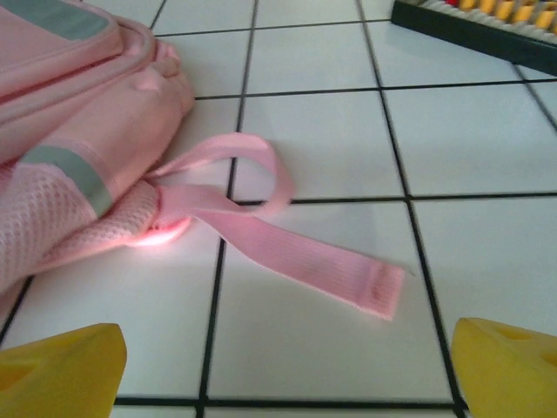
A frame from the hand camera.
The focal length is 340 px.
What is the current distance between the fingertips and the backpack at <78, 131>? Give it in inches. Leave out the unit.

5.1

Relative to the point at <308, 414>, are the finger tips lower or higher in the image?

higher

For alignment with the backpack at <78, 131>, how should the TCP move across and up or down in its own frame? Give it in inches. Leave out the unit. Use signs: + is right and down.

(-3.6, -1.5)

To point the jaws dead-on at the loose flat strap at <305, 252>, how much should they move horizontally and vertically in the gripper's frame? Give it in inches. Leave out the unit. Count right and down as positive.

(0.4, 0.9)

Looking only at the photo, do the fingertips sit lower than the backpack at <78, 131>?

yes

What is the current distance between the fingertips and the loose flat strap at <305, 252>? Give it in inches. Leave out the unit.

3.2

